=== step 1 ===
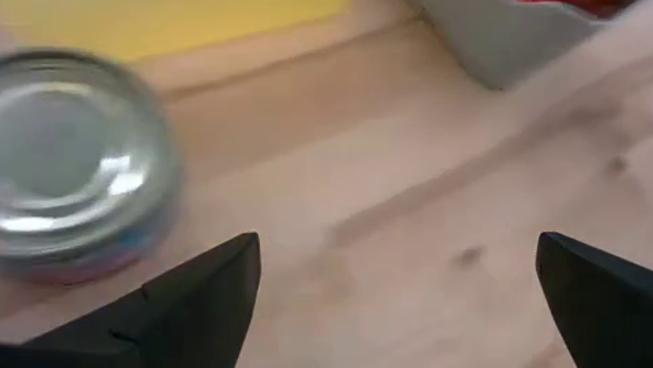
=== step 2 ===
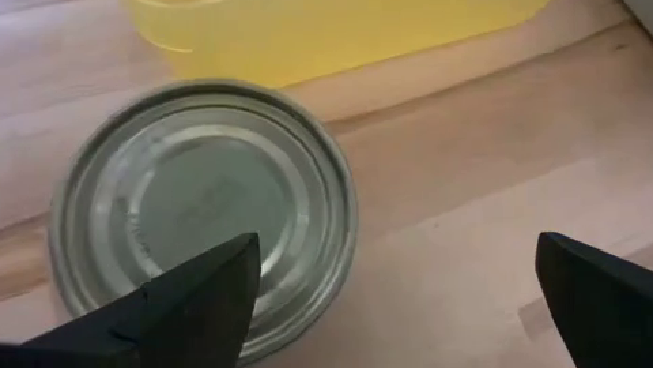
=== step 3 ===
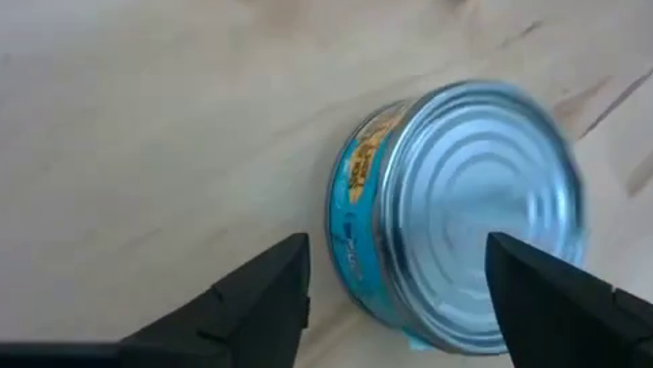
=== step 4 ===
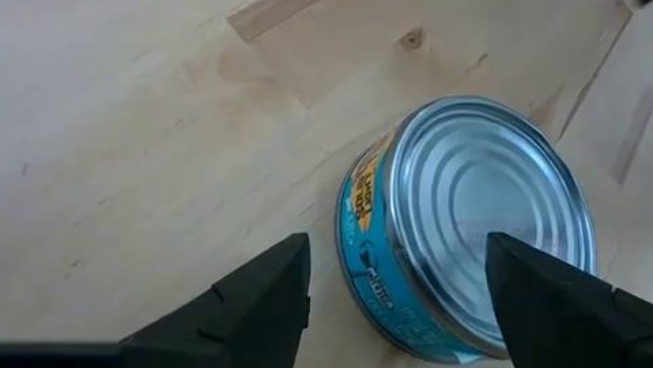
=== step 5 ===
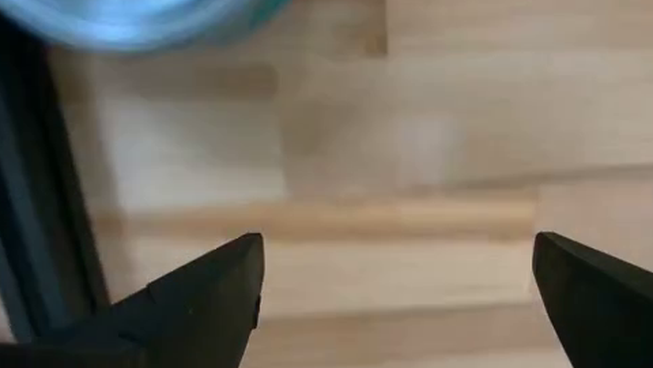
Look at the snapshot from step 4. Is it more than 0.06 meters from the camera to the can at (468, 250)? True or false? True
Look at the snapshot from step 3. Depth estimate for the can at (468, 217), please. 0.125 meters.
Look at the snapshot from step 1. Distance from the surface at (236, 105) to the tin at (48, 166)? 0.095 meters or so.
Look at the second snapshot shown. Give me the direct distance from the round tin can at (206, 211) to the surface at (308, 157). About 0.032 meters.
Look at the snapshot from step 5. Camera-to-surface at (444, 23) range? The depth is 0.124 meters.
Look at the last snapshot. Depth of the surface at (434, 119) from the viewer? Around 0.133 meters.
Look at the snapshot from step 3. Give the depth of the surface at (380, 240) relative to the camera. Depth: 0.114 meters.
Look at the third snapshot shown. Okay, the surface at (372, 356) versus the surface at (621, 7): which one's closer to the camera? That would be the surface at (372, 356).
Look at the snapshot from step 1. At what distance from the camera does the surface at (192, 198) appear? Looks like 0.210 meters.
